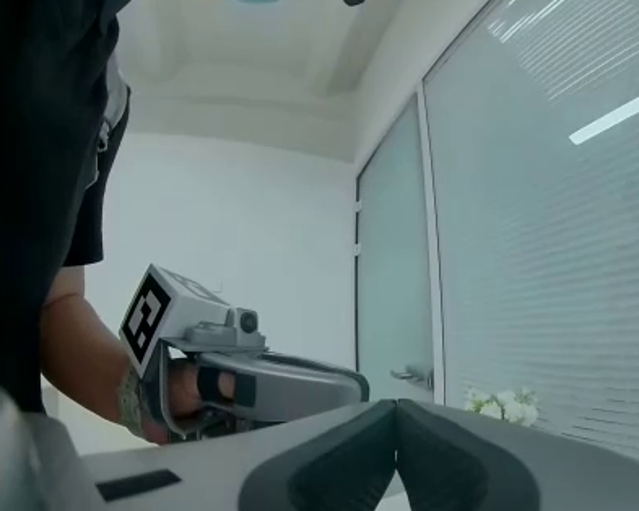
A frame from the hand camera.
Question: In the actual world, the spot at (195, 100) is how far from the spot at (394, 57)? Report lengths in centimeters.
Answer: 162.8 centimeters

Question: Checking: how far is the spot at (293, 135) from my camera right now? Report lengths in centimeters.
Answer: 199.9 centimeters

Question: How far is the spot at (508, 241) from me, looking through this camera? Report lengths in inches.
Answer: 20.0 inches

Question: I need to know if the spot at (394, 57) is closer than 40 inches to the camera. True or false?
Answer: false

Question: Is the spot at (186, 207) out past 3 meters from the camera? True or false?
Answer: false

